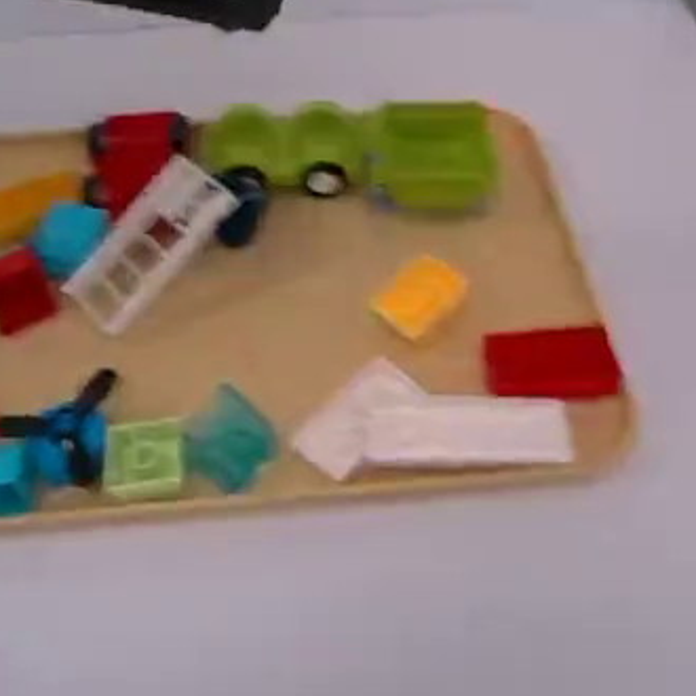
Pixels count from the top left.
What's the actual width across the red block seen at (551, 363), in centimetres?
Roughly 3.6 cm.
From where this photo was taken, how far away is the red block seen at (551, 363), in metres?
I'd say 0.409 m.
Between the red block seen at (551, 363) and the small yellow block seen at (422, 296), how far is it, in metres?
~0.075 m
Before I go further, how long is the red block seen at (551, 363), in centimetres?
It's 6.7 cm long.
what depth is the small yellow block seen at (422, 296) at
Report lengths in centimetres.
43.9 cm from the camera.
